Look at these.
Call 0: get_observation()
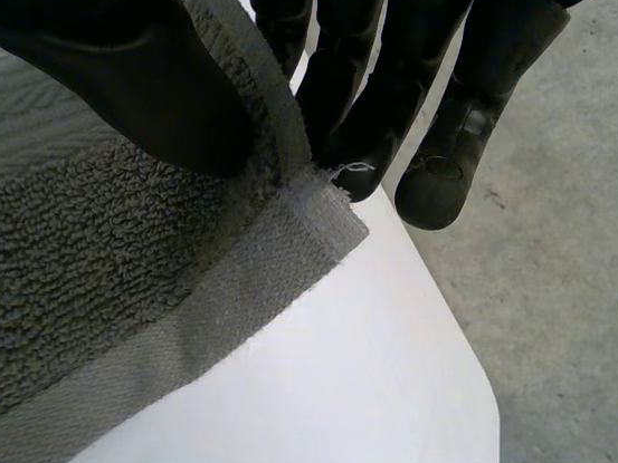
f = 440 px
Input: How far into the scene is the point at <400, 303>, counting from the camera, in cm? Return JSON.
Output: {"answer_cm": 42.8}
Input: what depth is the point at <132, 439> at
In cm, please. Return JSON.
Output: {"answer_cm": 15.8}
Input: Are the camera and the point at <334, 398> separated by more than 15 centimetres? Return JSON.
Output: {"answer": true}
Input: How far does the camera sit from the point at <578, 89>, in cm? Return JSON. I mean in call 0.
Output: {"answer_cm": 45.2}
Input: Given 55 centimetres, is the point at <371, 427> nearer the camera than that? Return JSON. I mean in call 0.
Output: {"answer": true}
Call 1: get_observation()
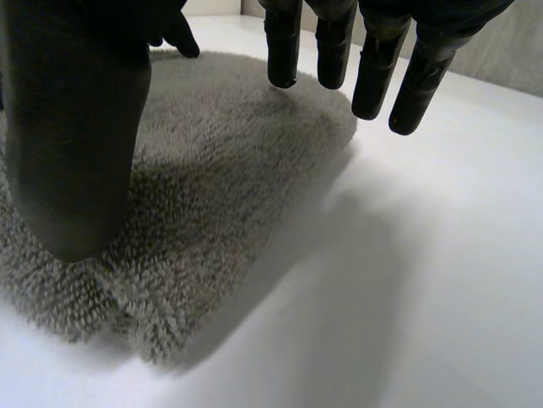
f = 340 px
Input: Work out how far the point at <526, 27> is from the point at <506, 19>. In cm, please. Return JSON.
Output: {"answer_cm": 3.1}
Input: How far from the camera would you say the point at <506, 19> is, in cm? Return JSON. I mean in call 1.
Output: {"answer_cm": 50.8}
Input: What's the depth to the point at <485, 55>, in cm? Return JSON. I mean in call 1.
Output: {"answer_cm": 53.8}
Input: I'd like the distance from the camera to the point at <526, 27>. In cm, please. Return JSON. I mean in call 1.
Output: {"answer_cm": 49.5}
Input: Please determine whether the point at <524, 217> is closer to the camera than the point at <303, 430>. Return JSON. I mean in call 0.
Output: {"answer": false}
